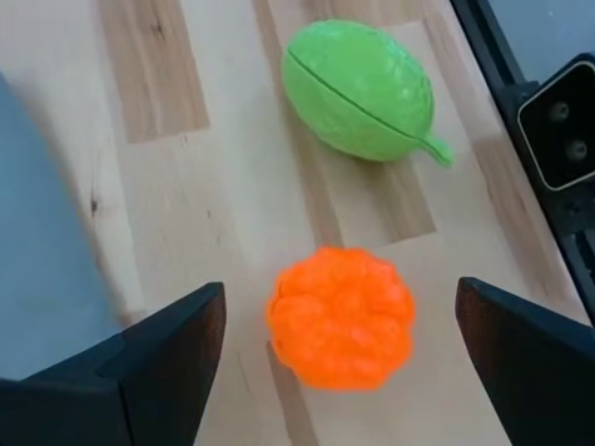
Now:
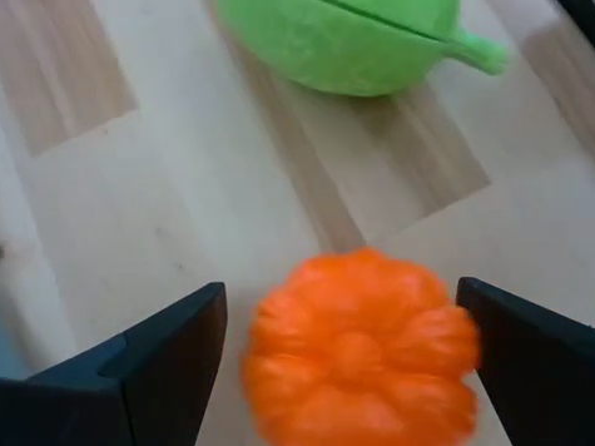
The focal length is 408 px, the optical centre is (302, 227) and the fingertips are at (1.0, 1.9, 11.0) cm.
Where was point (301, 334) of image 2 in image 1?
[313, 290]
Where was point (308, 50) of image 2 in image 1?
[335, 127]
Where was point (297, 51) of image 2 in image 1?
[328, 126]
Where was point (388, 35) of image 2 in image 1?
[385, 131]
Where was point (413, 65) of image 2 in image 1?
[398, 149]
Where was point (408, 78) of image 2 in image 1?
[394, 155]
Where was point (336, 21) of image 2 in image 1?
[355, 117]
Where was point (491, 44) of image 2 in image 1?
[447, 148]
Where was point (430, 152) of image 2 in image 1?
[401, 203]
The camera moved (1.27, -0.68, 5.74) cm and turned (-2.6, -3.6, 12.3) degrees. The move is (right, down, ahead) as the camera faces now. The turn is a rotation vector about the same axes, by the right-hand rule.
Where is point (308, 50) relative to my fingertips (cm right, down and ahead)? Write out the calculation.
Match in image 1: (335, 127)
Lens distortion: small
Corrected for the turn = (335, 127) rotated by (2.6, 3.6, -12.3) degrees = (337, 99)
Disparity in y = 99 − 50 = 49 px
Pixels from centre = 99 − 227 = -128 px
Depth = (focal length × move down − pixels from centre × move ahead) / disparity = (408 × (-0.68) − (-128) × 5.74) / 49 = (-277.44 − (-734.72)) / 49 = 457.28 / 49 = 9.3 cm
Right of the camera = (x − centre x) × depth / focal length = (308 − 302) × 9.3 / 408 = 0.1 cm
Down from the camera = (y − centre y) × depth / focal length = (50 − 227) × 9.3 / 408 = -4.0 cm
From the fingertips = (right, down, depth) − fingertips = (0.1, -4.0, 9.3) − (1.0, 1.9, 11.0) = (-0.9, -5.9, -1.7) cm
Is that point where the fingertips would close? no
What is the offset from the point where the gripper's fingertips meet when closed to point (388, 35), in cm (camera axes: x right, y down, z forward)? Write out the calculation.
Match in image 1: (385, 131)
Lens distortion: small
Corrected for the turn = (385, 131) rotated by (2.6, 3.6, -12.3) degrees = (388, 91)
Disparity in y = 91 − 35 = 56 px
Pixels from centre = 91 − 227 = -136 px
Depth = (focal length × move down − pixels from centre × move ahead) / disparity = (408 × (-0.68) − (-136) × 5.74) / 56 = (-277.44 − (-780.64)) / 56 = 503.2 / 56 = 9.0 cm
Right of the camera = (x − centre x) × depth / focal length = (388 − 302) × 9.0 / 408 = 1.9 cm
Down from the camera = (y − centre y) × depth / focal length = (35 − 227) × 9.0 / 408 = -4.2 cm
From the fingertips = (right, down, depth) − fingertips = (1.9, -4.2, 9.0) − (1.0, 1.9, 11.0) = (0.9, -6.1, -2.0) cm
Is that point where the fingertips would close? no
